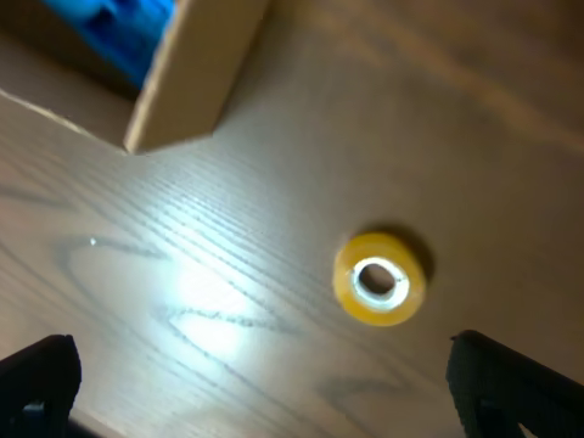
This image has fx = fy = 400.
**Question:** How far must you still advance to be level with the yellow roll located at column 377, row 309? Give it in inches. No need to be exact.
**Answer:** 5 in in the pointing direction.

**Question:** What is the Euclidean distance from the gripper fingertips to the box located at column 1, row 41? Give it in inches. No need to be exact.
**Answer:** The gap is 10 in.

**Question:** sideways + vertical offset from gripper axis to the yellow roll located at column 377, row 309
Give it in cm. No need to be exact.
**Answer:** The alignment correction needed for the yellow roll located at column 377, row 309 in the end effector's frame is 8 cm to the right and 9 cm down.

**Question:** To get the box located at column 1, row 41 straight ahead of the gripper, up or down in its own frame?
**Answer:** To aim directly at the box located at column 1, row 41, the end effector must shift, in its own frame, up.

